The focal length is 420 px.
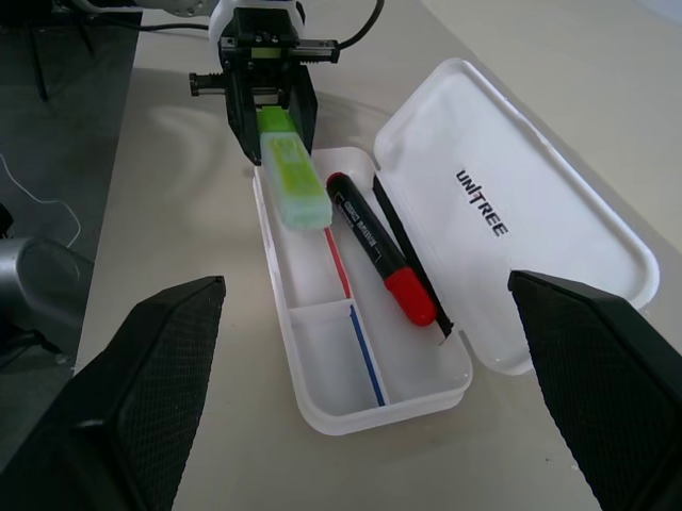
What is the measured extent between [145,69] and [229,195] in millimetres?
209

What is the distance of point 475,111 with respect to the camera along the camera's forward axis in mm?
249

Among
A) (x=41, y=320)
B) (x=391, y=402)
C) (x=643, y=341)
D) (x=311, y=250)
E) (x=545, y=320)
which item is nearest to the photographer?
(x=643, y=341)

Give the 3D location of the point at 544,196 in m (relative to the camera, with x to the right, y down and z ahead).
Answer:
(0.103, -0.028, 0.205)

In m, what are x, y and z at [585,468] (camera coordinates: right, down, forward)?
(0.043, 0.037, 0.072)

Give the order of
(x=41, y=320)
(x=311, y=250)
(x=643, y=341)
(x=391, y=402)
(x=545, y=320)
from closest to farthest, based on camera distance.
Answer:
(x=643, y=341) < (x=545, y=320) < (x=391, y=402) < (x=311, y=250) < (x=41, y=320)

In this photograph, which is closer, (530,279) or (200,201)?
(530,279)

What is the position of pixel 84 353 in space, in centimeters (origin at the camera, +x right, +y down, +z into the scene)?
(-13.0, 5.2, 21.8)

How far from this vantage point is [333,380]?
212mm

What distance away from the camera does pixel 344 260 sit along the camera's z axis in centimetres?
26.7

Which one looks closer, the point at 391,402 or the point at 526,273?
the point at 526,273

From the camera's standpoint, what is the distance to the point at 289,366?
8.63 inches

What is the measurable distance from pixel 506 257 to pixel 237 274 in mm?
154

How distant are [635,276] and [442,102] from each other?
159mm

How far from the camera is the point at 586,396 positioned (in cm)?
7.1

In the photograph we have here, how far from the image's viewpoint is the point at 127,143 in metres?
0.34

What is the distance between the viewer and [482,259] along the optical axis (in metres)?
0.23

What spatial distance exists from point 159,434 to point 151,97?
38.7 cm

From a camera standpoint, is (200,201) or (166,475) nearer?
(166,475)

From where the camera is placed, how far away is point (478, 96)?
249 mm

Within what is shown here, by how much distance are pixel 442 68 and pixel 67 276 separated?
1.310ft

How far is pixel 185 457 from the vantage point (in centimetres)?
7.4

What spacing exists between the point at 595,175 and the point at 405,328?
246 millimetres
